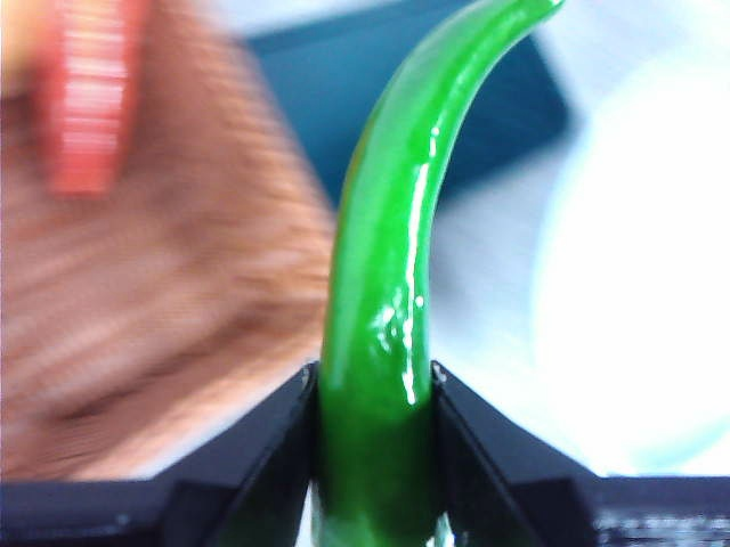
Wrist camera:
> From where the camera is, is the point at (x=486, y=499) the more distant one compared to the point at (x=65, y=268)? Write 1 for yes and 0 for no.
0
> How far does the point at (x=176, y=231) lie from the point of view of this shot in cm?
30.4 centimeters
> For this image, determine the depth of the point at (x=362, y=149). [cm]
11.2 centimeters
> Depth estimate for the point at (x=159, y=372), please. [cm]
28.5 centimeters
